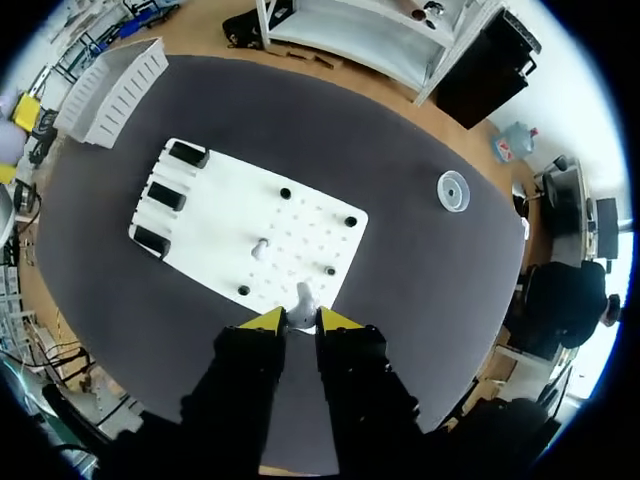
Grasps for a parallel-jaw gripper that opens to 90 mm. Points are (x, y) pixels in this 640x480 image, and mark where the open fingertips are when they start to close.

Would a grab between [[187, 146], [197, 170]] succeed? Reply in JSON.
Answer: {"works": false, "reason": "finger_hits_object"}

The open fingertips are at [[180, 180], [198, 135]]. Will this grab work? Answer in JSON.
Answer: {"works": true}

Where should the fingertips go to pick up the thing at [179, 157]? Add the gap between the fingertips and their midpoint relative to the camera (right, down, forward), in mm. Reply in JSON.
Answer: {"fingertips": [[185, 173], [200, 143]], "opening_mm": 45, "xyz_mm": [-149, -98, 233]}

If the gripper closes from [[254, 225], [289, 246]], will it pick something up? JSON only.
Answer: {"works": false, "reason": "slips"}

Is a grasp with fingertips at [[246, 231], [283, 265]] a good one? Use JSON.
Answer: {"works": true}

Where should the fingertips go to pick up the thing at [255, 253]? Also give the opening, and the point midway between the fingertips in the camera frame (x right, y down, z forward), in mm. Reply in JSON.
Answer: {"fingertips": [[250, 241], [274, 257]], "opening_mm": 32, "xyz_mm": [-49, 18, 228]}

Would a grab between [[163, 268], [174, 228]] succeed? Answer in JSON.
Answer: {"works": true}

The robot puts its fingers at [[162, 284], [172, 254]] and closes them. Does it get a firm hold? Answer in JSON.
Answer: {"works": false, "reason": "finger_hits_object"}

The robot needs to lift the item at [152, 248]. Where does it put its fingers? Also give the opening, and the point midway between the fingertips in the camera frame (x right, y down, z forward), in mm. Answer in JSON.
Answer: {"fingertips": [[153, 257], [163, 226]], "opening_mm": 43, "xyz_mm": [-190, 12, 221]}

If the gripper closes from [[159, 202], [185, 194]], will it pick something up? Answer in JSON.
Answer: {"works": false, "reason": "too_narrow"}

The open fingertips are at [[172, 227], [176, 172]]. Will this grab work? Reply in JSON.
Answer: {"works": true}

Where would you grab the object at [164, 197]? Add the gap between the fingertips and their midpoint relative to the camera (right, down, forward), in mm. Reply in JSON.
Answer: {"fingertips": [[165, 213], [178, 183]], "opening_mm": 43, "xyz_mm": [-172, -44, 226]}

